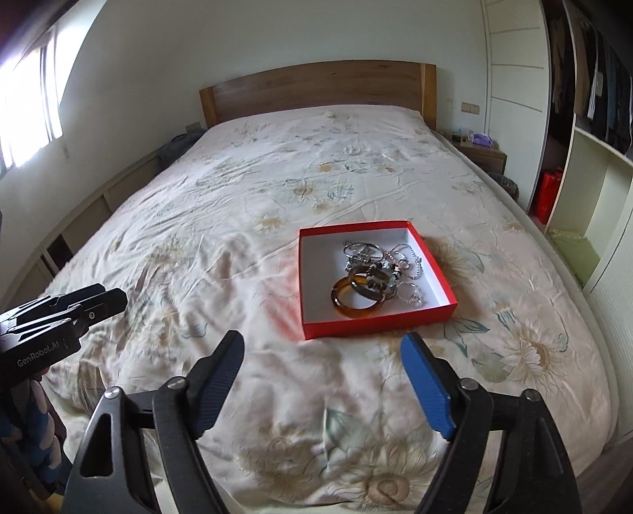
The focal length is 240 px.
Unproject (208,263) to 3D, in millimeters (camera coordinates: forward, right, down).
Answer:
(452, -227, -13)

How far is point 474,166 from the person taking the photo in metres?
0.87

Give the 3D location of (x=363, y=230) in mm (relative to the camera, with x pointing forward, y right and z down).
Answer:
(432, 75, -71)

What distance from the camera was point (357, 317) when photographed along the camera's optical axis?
1.050ft

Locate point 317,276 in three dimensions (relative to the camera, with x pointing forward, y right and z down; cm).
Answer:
(38.8, -0.7, 1.1)

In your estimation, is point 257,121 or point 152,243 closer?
point 152,243

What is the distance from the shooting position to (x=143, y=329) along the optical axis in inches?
13.01

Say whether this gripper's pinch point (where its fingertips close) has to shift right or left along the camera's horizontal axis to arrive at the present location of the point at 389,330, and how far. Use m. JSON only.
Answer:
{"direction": "right", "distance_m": 0.085}

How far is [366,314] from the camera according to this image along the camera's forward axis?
321 millimetres

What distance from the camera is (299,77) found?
1.39 meters

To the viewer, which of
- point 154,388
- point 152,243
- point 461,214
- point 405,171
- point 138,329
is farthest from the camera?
point 405,171

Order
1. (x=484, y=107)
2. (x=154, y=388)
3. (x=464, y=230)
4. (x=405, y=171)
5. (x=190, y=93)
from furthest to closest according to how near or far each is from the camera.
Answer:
1. (x=190, y=93)
2. (x=484, y=107)
3. (x=405, y=171)
4. (x=464, y=230)
5. (x=154, y=388)

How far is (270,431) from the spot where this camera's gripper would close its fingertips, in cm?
16.9

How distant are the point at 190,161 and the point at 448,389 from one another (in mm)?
1553

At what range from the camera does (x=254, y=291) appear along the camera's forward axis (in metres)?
0.39

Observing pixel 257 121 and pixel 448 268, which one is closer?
pixel 448 268

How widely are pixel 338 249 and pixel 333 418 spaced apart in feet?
0.94

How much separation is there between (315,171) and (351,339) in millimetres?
603

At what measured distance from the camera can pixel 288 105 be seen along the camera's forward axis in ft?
5.05

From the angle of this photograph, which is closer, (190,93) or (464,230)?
(464,230)

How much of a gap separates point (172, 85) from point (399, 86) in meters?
1.92

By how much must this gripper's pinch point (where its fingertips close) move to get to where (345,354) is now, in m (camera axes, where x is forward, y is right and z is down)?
(0.153, 0.027, 0.066)

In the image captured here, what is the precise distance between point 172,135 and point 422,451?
256.5cm

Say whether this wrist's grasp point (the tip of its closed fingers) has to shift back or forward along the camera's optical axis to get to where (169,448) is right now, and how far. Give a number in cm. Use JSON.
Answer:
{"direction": "back", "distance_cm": 8.6}

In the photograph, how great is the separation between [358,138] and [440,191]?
66.2cm

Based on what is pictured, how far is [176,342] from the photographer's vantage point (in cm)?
30.6

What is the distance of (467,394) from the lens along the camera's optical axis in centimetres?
6.6
